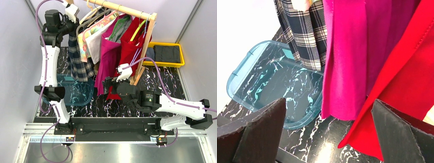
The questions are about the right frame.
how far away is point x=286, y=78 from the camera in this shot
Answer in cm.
62.4 cm.
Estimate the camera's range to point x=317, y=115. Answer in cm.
Maybe 52.1 cm.
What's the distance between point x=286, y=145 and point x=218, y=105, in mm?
It comes to 369 mm.
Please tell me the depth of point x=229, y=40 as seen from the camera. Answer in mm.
Its depth is about 649 mm.
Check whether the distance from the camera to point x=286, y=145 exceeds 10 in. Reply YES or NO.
YES
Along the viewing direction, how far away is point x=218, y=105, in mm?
Somewhere near 673 mm.
